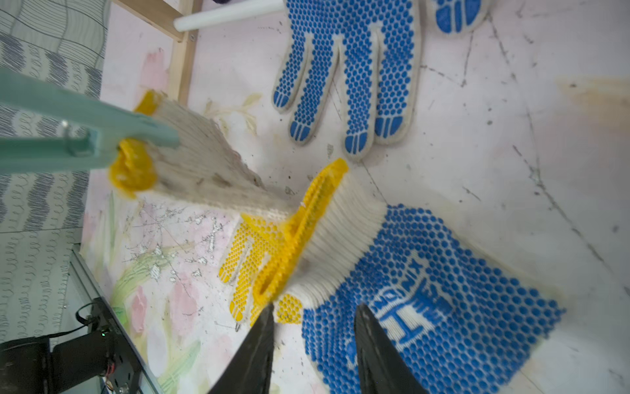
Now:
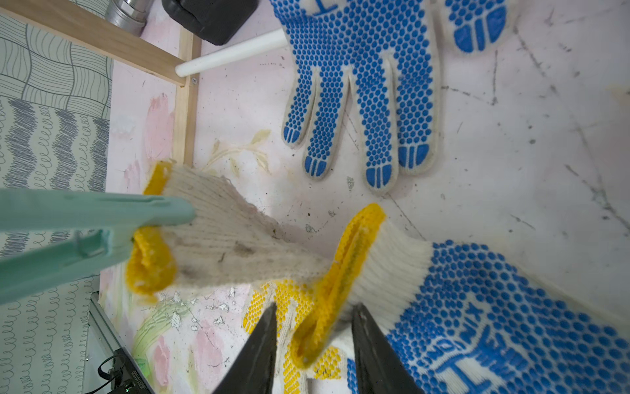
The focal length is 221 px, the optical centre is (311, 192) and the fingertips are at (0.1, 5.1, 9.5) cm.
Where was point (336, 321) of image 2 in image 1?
[301, 257]
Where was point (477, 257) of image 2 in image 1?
[421, 220]
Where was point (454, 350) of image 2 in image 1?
[396, 300]
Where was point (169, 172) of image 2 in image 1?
[160, 101]
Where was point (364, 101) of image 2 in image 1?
[350, 71]
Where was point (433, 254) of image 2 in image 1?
[387, 213]
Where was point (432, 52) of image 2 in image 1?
[415, 29]
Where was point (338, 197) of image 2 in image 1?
[317, 163]
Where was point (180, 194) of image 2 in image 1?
[168, 123]
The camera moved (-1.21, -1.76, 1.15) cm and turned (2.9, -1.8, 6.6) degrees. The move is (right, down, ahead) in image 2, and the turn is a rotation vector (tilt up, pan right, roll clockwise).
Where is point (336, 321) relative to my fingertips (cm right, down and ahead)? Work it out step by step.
Match in image 1: (301, 257)
Lens distortion: small
Corrected for the turn = (301, 257) rotated by (-2.9, 1.8, -6.6) degrees = (316, 270)
Shift in y = 270 − 321 = -51 px
Pixels from centre = 270 − 192 = 78 px
Depth = (focal length × move down − pixels from centre × move ahead) ÷ shift = (221 × (-1.76) − 78 × 1.15) ÷ (-51) = (-388.96 − 89.7) ÷ (-51) = -478.66 ÷ (-51) = 9.4 cm
Right of the camera ≈ 1.1 cm
Down from the camera ≈ 5.1 cm
Offset = (right, down, depth) − fingertips = (1.1, 5.1, 9.4) − (0.1, 5.1, 9.5) = (1.0, 0.0, -0.1) cm
Would closing now pinch that exact spot? yes
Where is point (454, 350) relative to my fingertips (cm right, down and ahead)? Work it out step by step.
Match in image 1: (396, 300)
Lens distortion: small
Corrected for the turn = (396, 300) rotated by (-2.9, 1.8, -6.6) degrees = (419, 304)
Shift in y = 304 − 350 = -46 px
Pixels from centre = 304 − 192 = 112 px
Depth = (focal length × move down − pixels from centre × move ahead) ÷ shift = (221 × (-1.76) − 112 × 1.15) ÷ (-46) = (-388.96 − 128.8) ÷ (-46) = -517.76 ÷ (-46) = 11.3 cm
Right of the camera ≈ 7.3 cm
Down from the camera ≈ 7.6 cm
Offset = (right, down, depth) − fingertips = (7.3, 7.6, 11.3) − (0.1, 5.1, 9.5) = (7.2, 2.5, 1.8) cm
Would closing now pinch that exact spot? no
